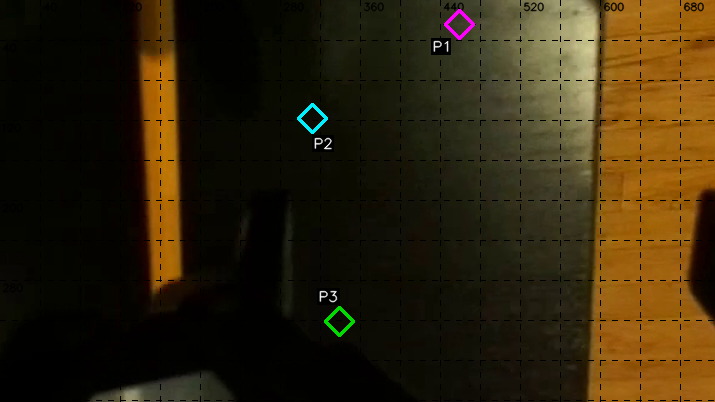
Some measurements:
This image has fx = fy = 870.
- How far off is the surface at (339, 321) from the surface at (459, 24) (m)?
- Approximately 0.089 m.
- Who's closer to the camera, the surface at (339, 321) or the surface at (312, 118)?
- The surface at (312, 118).
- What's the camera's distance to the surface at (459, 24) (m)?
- Approximately 0.175 m.
